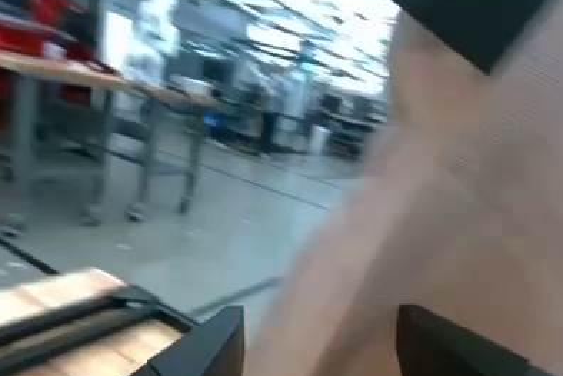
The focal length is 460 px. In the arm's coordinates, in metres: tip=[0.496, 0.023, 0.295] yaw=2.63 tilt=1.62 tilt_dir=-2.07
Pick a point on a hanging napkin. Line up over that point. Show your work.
Hanging napkin: pixel (487, 229)
Spot straight below the gripper: (320, 322)
Gap right in the image ~ 0.031 m
Gap up in the image ~ -0.003 m
Image right, in the arm's axes = (cos(yaw), sin(yaw)) = (cos(2.63), sin(2.63)) = (-0.872, 0.490)
Image up, in the arm's axes = (-sin(yaw), cos(yaw)) = (-0.490, -0.872)
Move = gap right * image right + gap up * image up = 0.031 * (-0.872, 0.490) + (-0.003) * (-0.490, -0.872) = (-0.026, 0.018) m
Target = tip + move = (0.496, 0.023) + (-0.026, 0.018) = (0.470, 0.041) m
Distance to move = sqrt((-0.026)**2 + 0.018**2) = 0.032 m
Lined up to begin with (within 0.02 m)? 0.032 >= 0.02, so no
